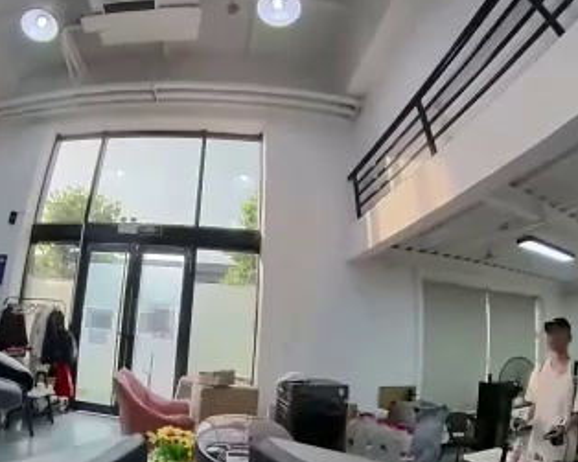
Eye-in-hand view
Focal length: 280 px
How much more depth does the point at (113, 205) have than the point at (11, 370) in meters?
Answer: about 3.52 m
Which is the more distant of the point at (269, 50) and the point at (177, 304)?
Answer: the point at (269, 50)
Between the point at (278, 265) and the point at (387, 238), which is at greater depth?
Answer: the point at (278, 265)
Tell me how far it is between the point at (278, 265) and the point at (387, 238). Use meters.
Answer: about 1.37 m
